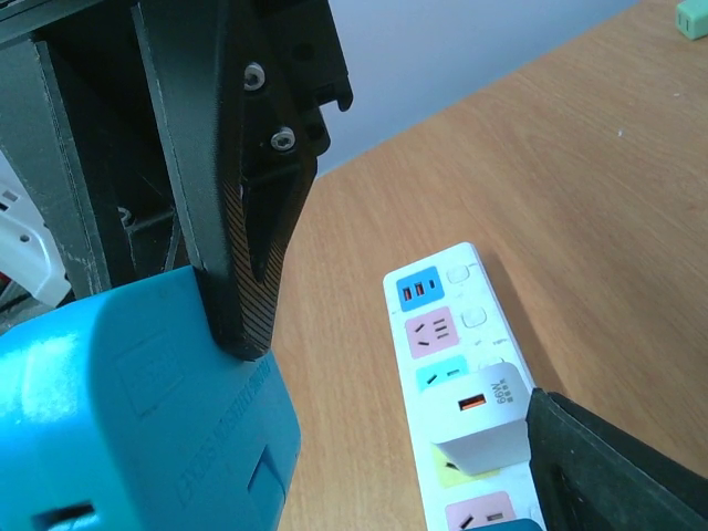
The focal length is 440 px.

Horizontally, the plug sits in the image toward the left.
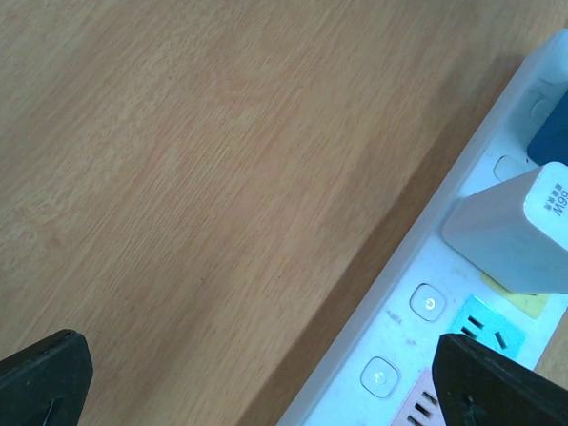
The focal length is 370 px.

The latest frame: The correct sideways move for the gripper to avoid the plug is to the left.
